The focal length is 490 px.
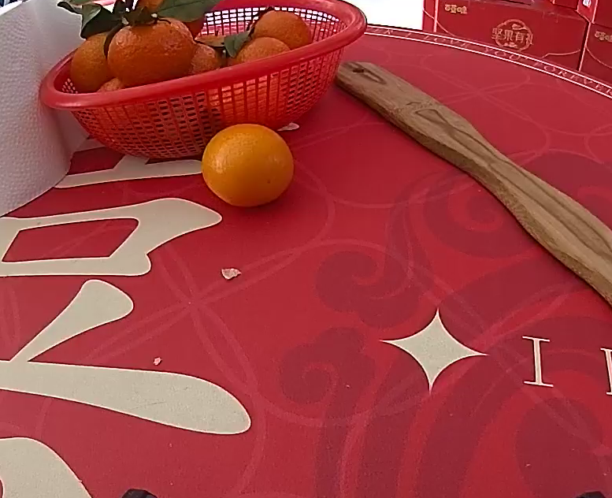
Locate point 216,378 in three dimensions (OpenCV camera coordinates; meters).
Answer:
(-0.027, 0.037, 0.137)

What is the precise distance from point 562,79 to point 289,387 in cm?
30.2

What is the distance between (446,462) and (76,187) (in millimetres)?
213

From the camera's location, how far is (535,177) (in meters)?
0.190

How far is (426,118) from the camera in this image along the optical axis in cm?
23.1

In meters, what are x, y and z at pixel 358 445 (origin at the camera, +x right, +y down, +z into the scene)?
(0.013, 0.050, 0.118)

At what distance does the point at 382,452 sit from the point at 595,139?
0.723ft

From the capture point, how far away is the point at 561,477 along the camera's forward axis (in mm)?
104

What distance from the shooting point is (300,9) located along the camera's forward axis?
0.285m

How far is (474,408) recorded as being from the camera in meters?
0.122

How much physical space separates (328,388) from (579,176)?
0.163 meters

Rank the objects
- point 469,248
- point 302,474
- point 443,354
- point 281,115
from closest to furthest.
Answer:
point 302,474 < point 443,354 < point 469,248 < point 281,115

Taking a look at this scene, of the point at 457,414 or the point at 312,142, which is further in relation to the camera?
the point at 312,142

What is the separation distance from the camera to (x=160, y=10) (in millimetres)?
220

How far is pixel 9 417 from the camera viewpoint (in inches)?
5.24

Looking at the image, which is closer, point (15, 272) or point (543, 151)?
point (15, 272)

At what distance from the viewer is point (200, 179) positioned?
0.219m

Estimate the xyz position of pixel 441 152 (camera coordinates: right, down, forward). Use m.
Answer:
(0.060, -0.046, 0.215)

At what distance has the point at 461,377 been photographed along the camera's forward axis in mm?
130

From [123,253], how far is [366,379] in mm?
111

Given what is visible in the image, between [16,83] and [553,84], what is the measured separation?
32.1cm

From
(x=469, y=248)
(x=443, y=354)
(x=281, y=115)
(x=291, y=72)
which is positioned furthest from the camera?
(x=281, y=115)

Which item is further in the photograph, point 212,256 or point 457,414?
point 212,256
